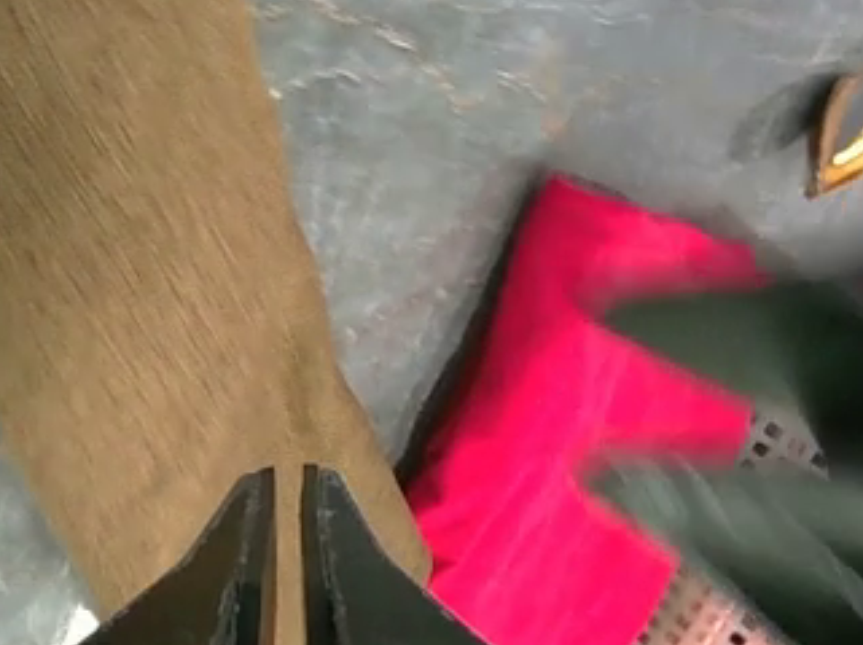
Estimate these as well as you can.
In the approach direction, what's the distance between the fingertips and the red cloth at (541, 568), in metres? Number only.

0.118

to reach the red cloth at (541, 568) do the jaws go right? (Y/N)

Y.

